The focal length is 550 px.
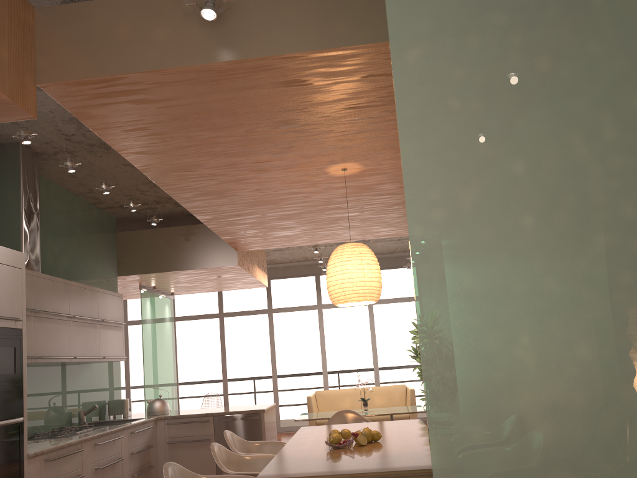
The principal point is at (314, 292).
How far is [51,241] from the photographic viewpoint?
18.1 ft

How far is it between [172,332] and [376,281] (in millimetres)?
5741

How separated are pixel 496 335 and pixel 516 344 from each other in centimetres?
5

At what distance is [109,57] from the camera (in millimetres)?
2634

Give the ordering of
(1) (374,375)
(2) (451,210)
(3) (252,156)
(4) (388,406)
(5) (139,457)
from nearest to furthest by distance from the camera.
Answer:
(2) (451,210), (3) (252,156), (5) (139,457), (4) (388,406), (1) (374,375)

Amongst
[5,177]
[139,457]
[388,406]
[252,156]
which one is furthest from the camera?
[388,406]

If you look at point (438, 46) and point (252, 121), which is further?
point (252, 121)

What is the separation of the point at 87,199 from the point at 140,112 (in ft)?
12.0

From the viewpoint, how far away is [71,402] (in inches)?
222

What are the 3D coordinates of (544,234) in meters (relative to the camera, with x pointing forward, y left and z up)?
(1.32, -0.55, 0.14)

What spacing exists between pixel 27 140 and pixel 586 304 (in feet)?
11.7

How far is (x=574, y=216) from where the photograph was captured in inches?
51.7

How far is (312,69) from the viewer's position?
271cm

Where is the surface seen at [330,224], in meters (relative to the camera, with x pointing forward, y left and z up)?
(5.86, -0.17, 0.72)

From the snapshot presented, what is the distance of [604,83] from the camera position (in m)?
1.34

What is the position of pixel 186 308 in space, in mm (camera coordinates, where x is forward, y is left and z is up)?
(11380, 2644, -332)

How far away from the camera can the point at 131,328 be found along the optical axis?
11.4 m

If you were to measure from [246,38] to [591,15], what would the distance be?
5.43ft

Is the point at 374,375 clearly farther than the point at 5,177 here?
Yes

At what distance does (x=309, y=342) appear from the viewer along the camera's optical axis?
1107 centimetres

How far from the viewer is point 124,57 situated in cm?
263

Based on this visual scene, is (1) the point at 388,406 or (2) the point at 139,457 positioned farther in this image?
(1) the point at 388,406

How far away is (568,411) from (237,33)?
221 cm
